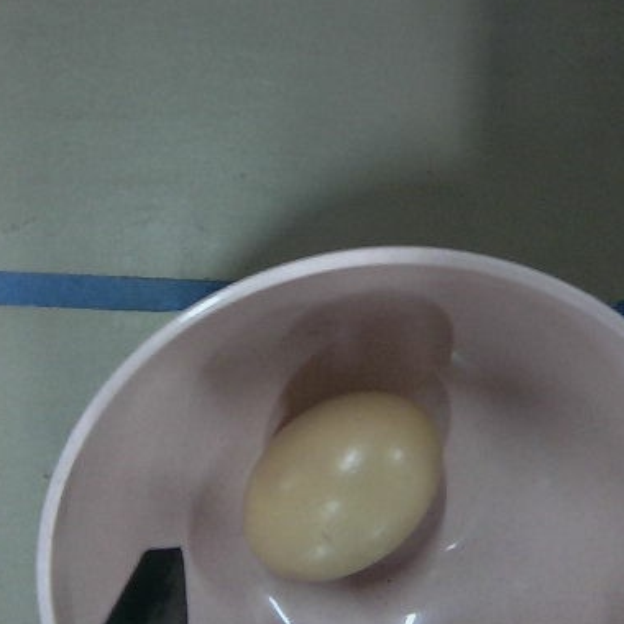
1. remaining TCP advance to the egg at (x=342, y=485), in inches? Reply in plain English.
Along the tool axis, the egg at (x=342, y=485) sits beyond the tool tip by 1.2 inches.
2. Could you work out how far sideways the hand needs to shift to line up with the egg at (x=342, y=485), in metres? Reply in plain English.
Taken left-right from the claw, the egg at (x=342, y=485) is located 0.015 metres to the left.
